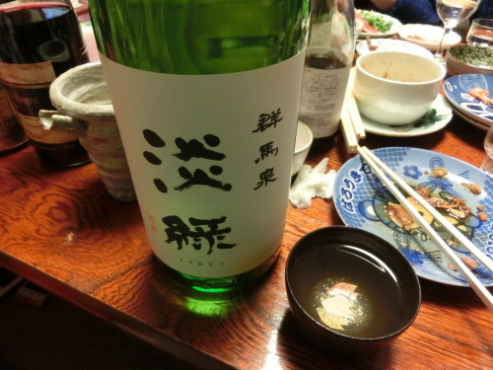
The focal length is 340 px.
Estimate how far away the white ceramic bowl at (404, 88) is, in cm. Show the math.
Edge pixels: (353, 79), (444, 79)
Real span ≈ 10.5 cm
Apparent span = 444 − 353 = 91 px
Distance from the camera = focal length × real span ÷ apparent span = 340 × 10.5 ÷ 91 = 39.2 cm
